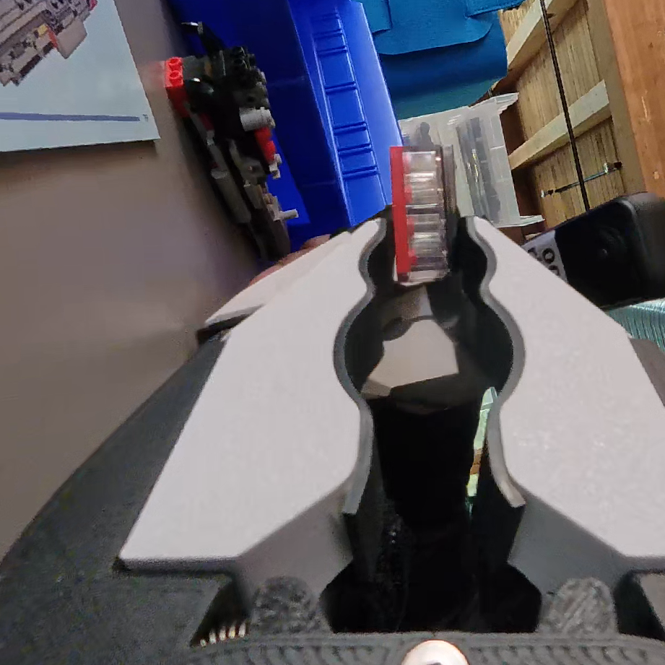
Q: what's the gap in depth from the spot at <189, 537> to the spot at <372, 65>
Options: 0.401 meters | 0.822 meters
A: 0.401 meters
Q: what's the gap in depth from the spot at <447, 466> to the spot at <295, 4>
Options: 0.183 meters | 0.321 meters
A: 0.183 meters
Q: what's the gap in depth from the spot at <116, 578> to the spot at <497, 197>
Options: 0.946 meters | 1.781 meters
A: 1.781 meters
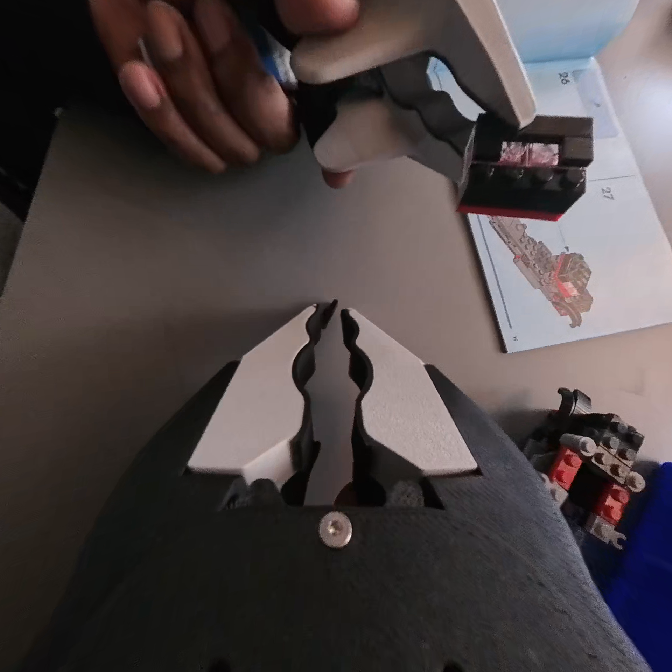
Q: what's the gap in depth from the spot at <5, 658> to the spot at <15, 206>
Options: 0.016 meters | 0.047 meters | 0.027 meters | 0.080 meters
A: 0.080 meters
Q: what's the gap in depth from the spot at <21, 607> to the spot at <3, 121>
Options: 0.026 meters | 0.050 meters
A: 0.050 meters
